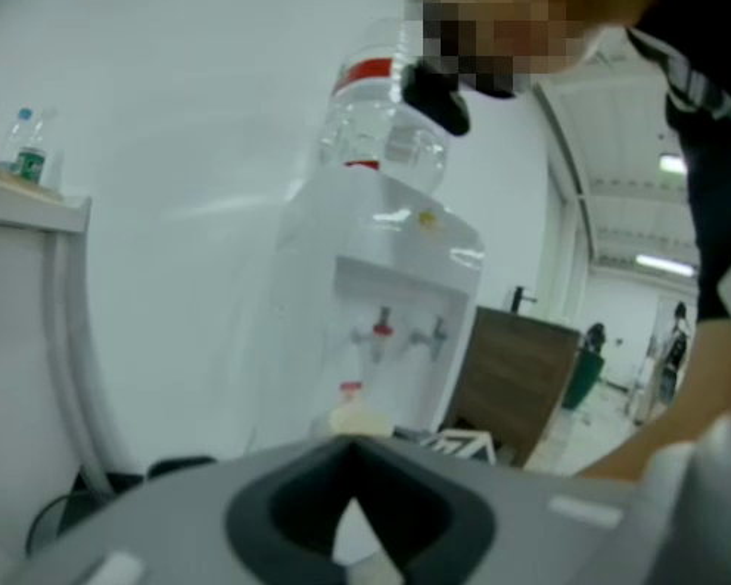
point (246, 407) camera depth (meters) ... 0.462
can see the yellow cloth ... False.
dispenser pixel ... (386, 316)
